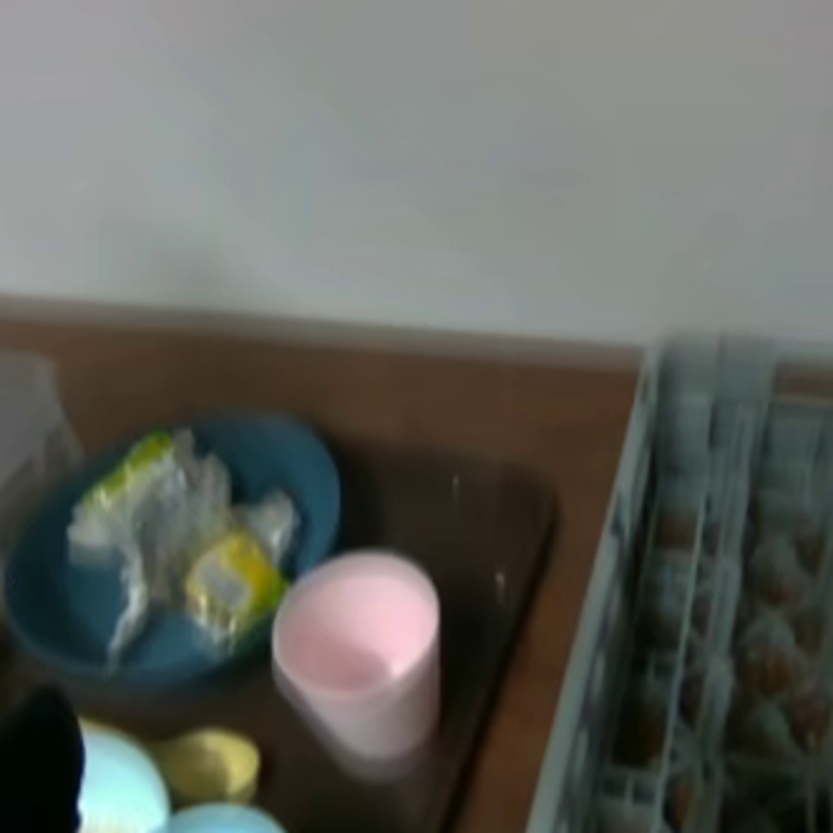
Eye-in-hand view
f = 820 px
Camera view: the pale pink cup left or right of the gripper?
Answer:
left
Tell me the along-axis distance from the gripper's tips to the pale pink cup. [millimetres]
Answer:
~266 mm
